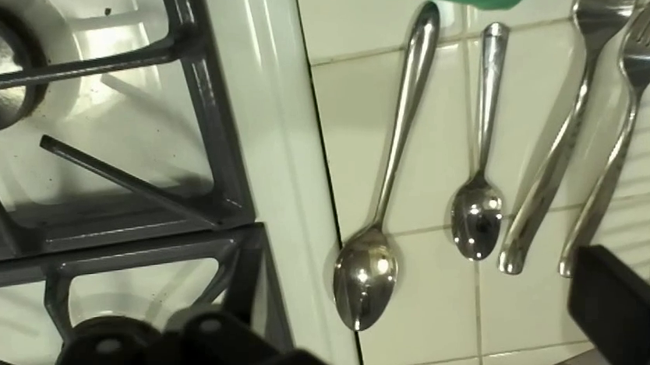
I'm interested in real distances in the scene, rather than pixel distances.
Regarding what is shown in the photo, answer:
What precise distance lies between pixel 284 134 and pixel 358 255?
86 mm

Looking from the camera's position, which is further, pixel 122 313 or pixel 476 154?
pixel 122 313

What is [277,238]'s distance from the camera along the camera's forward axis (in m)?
0.35

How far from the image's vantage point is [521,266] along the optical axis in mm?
358

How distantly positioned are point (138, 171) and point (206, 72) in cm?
9.6

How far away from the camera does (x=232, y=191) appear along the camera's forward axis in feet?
1.08

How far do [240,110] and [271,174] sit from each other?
1.69 inches

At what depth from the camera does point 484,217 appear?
32.7 cm

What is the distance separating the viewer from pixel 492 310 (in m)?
0.38

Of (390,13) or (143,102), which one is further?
(143,102)

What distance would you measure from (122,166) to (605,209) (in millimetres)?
291

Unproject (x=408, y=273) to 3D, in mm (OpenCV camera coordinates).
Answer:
(54, 59, 367)

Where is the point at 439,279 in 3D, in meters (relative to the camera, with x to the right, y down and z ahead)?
(0.074, 0.063, 0.369)

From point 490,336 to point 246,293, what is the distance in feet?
1.01

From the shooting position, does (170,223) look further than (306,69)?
Yes

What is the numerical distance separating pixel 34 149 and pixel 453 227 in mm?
257

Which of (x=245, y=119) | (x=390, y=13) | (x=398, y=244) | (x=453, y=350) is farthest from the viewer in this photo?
(x=453, y=350)

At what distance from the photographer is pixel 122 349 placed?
4.10 inches

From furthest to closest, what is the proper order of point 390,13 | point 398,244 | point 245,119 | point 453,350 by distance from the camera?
point 453,350 > point 398,244 > point 245,119 > point 390,13

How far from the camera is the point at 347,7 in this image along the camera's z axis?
28.1 centimetres

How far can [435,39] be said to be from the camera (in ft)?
0.94

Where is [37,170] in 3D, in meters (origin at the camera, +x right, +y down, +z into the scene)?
(-0.179, -0.007, 0.354)

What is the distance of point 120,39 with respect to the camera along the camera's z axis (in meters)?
0.30
